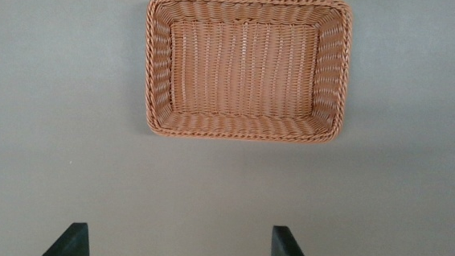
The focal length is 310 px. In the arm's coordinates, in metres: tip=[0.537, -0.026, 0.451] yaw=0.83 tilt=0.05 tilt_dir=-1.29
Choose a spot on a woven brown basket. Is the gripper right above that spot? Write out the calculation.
Woven brown basket: pixel (247, 134)
Going straight down, the gripper lands at: (200, 131)
Gap right in the picture ≈ 0.085 m
Gap up in the picture ≈ -0.007 m
Picture right, in the arm's axes = (cos(yaw), sin(yaw)) = (cos(0.83), sin(0.83)) = (0.675, 0.738)
Picture up, in the arm's axes = (-sin(yaw), cos(yaw)) = (-0.738, 0.675)
Move = gap right × picture right + gap up × picture up = 0.085 × (0.675, 0.738) + (-0.007) × (-0.738, 0.675) = (0.063, 0.058) m
New position = tip + move = (0.537, -0.026) + (0.063, 0.058) = (0.600, 0.032) m
Length of the move = √(0.063² + 0.058²) = 0.086 m
Lined up (within 0.02 m)? 0.086 ≥ 0.02, so no
